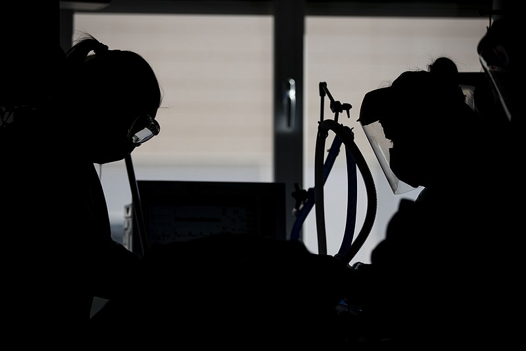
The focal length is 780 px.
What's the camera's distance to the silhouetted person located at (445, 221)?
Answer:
The camera is 141.3cm from the silhouetted person located at (445, 221).
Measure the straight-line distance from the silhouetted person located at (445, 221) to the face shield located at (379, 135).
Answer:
~35.3cm
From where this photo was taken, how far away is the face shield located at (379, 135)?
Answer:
Somewhere near 171.1cm.
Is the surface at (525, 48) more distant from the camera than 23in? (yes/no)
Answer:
yes
